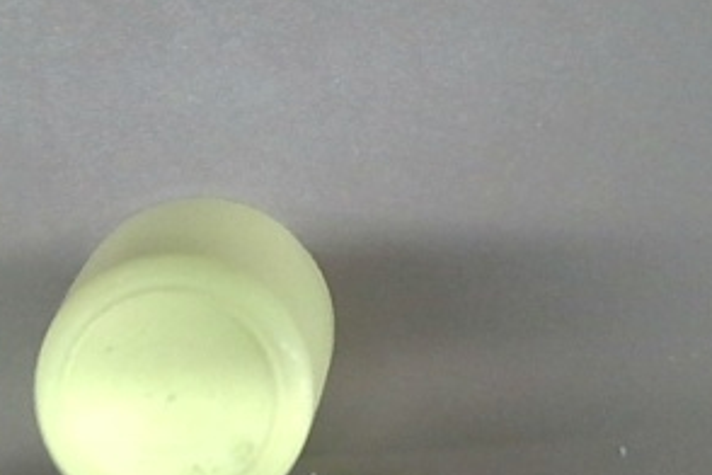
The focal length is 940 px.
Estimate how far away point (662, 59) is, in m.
0.260
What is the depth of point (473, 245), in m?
0.264
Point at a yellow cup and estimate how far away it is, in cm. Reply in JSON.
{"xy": [182, 359], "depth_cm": 18.6}
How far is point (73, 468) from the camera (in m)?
0.190
